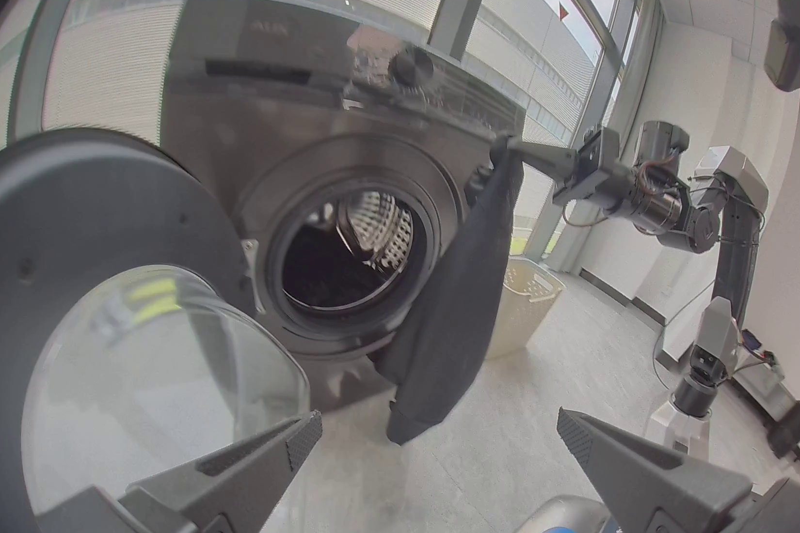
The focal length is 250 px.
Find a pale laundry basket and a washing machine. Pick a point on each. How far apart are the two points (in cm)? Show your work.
Pale laundry basket: at (513, 328), depth ≈ 95.1 cm
Washing machine: at (339, 139), depth ≈ 29.2 cm
Offset across the image ≈ 56.2 cm
Depth offset = 95.1 - 29.2 = 65.9 cm
Straight-line distance = √(offset across the image² + depth offset²) = √(56.2² + 65.9²) = 86.6 cm
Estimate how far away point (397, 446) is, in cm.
61.9
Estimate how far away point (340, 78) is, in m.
0.23
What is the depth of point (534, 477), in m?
0.62
